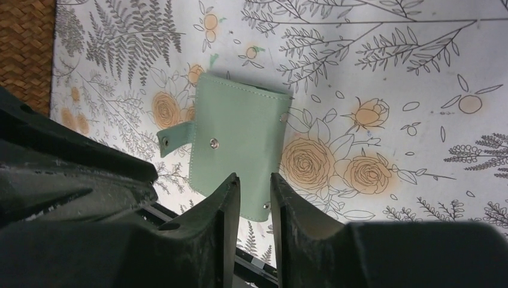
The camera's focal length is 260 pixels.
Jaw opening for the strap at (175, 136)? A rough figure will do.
18 mm.
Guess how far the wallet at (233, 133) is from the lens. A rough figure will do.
196 mm.
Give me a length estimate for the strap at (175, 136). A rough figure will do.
31 mm.
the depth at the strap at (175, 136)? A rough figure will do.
214 mm.
